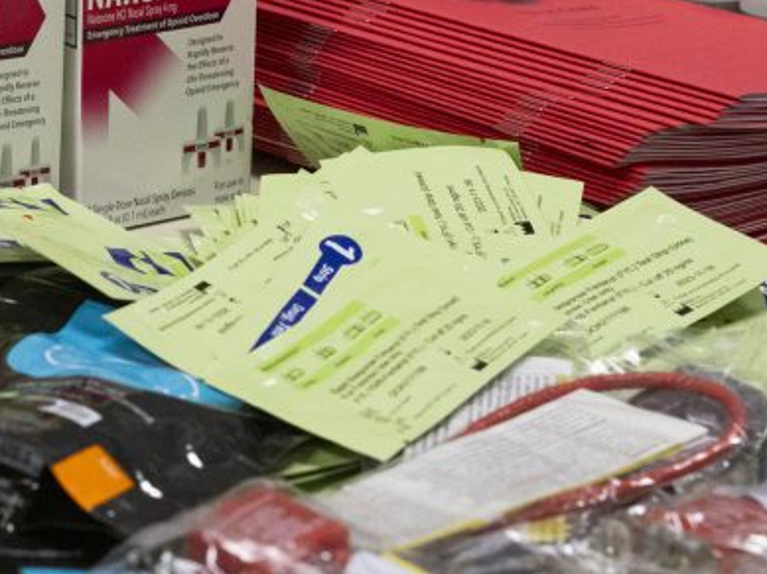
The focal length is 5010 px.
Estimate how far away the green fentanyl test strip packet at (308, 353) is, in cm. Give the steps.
Endpoints: (111, 316), (557, 325)
True span ~ 12.1 cm
Span in the image = sqrt((557 - 111)**2 + (325 - 316)**2) = 446 px
Distance = focal length * true span / span in the image = 5010 * 12.1 / 446 = 135.9 cm
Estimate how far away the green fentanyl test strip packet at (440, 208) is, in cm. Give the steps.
Endpoints: (336, 201), (534, 201)
True span ~ 5.7 cm
Span in the image = 534 - 336 = 198 px
Distance = focal length * true span / span in the image = 5010 * 5.7 / 198 = 144.2 cm
